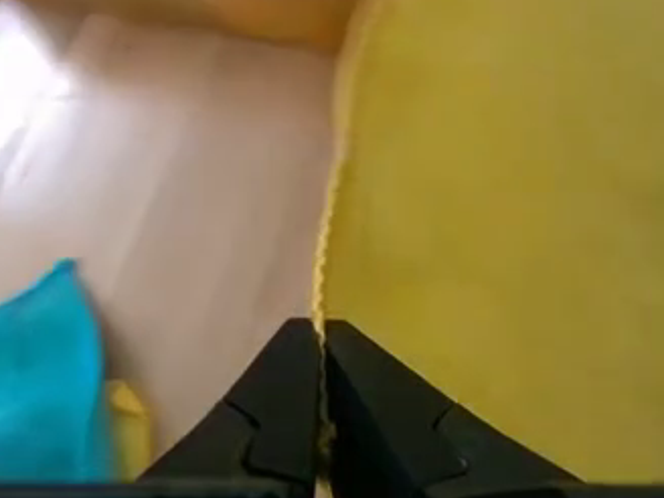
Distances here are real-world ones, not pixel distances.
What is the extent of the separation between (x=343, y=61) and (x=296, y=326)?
0.19 meters

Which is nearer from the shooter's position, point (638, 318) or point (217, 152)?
point (638, 318)

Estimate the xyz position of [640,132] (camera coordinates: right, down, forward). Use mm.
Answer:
(78, -30, 173)

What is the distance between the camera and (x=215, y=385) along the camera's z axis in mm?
238

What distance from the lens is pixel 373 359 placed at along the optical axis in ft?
0.29

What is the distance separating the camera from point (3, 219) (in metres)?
0.30

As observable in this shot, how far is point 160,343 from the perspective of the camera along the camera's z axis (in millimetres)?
250

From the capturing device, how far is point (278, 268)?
24.6 centimetres

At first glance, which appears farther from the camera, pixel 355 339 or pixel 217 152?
pixel 217 152

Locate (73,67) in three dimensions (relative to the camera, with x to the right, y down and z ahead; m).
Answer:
(-0.130, -0.091, 0.316)

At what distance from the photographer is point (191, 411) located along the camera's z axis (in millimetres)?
237

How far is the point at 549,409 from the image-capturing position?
6.12 inches

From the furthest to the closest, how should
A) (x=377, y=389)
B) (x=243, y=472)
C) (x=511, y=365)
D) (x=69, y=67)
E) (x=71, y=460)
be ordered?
(x=69, y=67)
(x=71, y=460)
(x=511, y=365)
(x=377, y=389)
(x=243, y=472)

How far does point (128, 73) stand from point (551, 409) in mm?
241

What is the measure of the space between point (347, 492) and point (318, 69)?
21.3 centimetres

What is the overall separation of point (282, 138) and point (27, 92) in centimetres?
15.1

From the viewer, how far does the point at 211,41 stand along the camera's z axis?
293 millimetres

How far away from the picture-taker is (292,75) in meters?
0.27

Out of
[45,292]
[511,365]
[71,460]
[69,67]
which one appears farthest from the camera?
[69,67]

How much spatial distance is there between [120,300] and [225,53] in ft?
0.39

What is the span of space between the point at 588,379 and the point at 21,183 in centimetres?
26.1

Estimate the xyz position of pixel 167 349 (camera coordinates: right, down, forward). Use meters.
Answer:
(-0.064, 0.039, 0.249)

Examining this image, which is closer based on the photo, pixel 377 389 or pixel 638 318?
pixel 377 389
